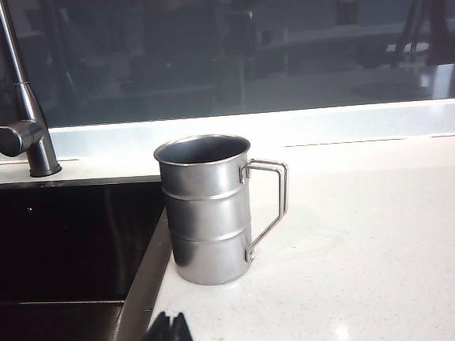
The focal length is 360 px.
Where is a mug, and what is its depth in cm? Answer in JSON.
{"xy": [209, 206], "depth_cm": 25.9}
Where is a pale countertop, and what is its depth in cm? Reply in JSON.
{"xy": [345, 260], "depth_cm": 30.7}
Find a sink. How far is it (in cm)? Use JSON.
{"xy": [53, 252], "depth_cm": 55.4}
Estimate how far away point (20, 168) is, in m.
0.62
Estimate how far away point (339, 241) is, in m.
0.33
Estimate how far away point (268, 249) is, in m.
0.33
